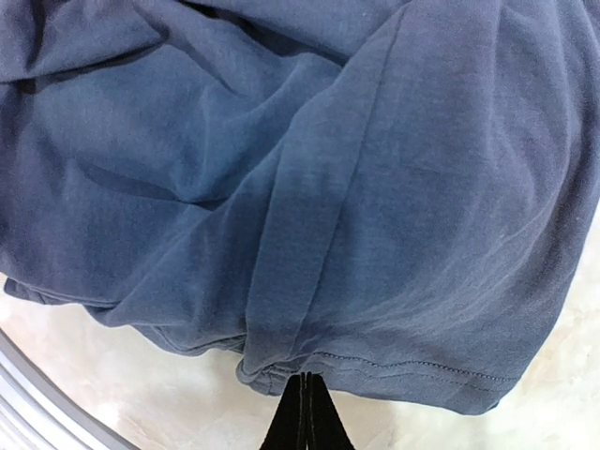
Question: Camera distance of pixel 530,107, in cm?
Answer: around 6.7 cm

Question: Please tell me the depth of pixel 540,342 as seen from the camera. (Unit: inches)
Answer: around 4.0 in

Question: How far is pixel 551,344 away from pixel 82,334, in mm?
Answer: around 239 mm

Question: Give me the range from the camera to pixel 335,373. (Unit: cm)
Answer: around 12.1 cm

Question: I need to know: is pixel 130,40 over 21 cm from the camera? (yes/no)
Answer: no

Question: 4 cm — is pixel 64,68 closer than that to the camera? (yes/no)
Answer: no

